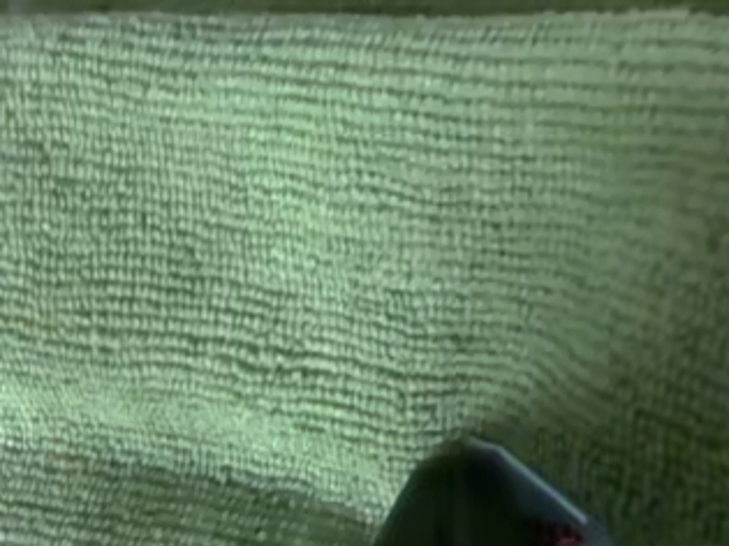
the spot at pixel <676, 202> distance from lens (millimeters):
79
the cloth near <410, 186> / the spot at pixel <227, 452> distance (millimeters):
45
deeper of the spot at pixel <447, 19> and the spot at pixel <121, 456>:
spot at pixel <121, 456>
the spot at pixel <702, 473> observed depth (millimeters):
79
